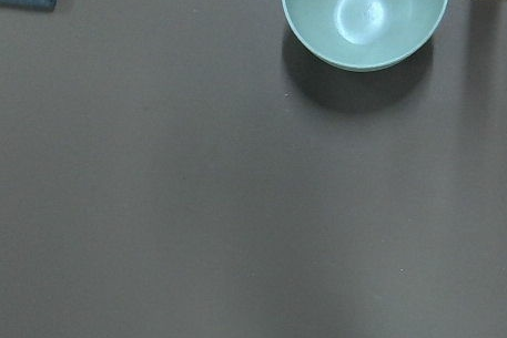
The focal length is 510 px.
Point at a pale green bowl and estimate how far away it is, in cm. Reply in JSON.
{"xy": [362, 13], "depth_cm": 45.7}
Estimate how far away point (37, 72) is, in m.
0.486
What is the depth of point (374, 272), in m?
0.455
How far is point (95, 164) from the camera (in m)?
0.478
